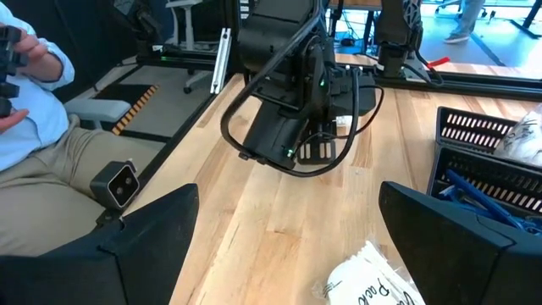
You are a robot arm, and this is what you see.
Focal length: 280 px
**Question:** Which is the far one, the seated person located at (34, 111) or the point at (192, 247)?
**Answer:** seated person located at (34, 111)

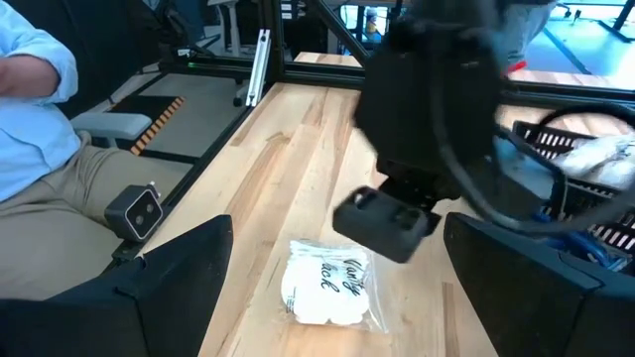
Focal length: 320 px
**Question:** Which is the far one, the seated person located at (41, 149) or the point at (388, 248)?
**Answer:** seated person located at (41, 149)

